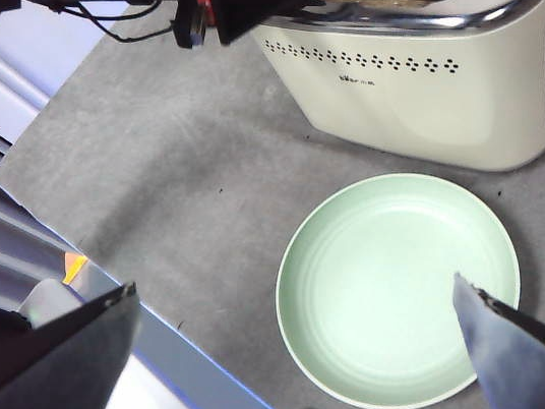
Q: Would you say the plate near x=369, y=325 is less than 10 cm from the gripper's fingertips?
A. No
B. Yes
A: A
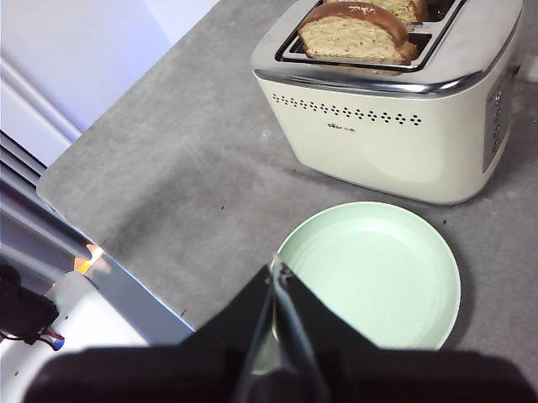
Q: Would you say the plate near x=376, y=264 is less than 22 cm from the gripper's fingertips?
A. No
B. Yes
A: A
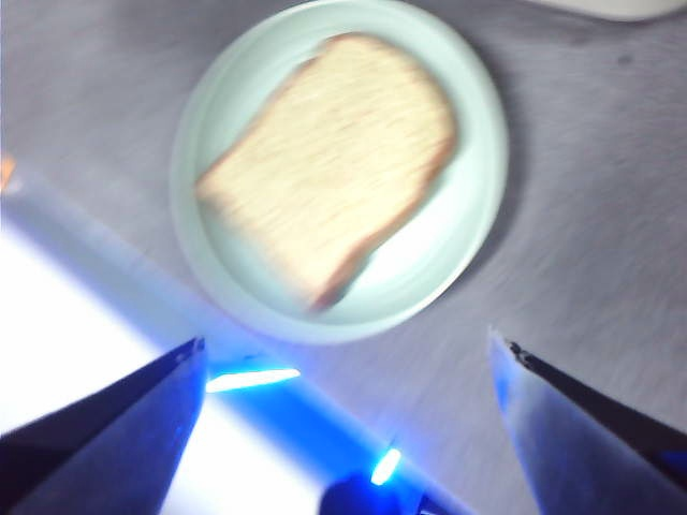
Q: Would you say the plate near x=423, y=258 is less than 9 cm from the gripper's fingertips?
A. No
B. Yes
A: A
